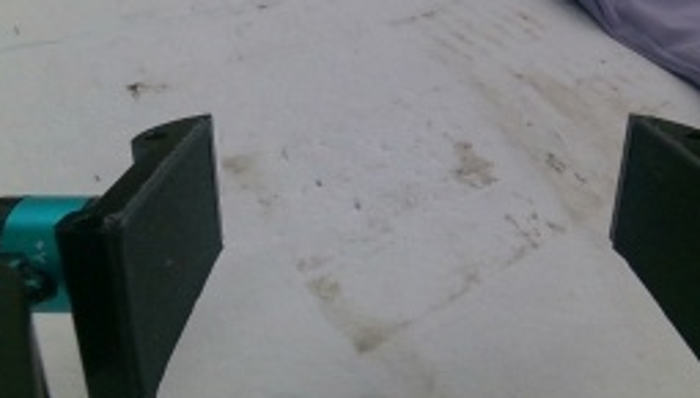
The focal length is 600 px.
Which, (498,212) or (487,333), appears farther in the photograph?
(498,212)

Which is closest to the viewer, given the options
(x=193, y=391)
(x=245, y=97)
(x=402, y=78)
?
(x=193, y=391)

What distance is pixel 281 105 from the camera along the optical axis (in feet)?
0.68

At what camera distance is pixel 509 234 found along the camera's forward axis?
178 millimetres

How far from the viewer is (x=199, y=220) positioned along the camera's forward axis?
9.6 cm

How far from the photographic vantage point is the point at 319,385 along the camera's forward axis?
138 millimetres

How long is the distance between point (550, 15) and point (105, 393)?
0.879 ft

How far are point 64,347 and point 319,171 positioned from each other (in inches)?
3.49

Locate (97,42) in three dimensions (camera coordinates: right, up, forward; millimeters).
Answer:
(-94, 58, 220)

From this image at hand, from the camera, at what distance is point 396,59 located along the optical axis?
0.24m

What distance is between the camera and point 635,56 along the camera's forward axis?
266mm

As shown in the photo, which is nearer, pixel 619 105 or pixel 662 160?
pixel 662 160

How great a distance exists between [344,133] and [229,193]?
0.05m

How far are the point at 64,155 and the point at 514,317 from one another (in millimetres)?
136

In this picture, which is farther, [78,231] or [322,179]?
[322,179]

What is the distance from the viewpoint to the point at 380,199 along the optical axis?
181 millimetres

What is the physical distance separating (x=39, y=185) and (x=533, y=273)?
14.1 centimetres

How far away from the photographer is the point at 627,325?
160 millimetres

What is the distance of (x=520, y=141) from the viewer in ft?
0.69

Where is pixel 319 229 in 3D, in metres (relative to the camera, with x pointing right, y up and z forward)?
(-0.008, -0.008, 0.170)

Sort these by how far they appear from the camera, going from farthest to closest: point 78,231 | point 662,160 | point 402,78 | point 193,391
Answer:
1. point 402,78
2. point 193,391
3. point 662,160
4. point 78,231

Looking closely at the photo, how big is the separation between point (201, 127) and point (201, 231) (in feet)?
0.06

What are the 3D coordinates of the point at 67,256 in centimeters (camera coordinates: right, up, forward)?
(-3.3, -0.7, 7.2)
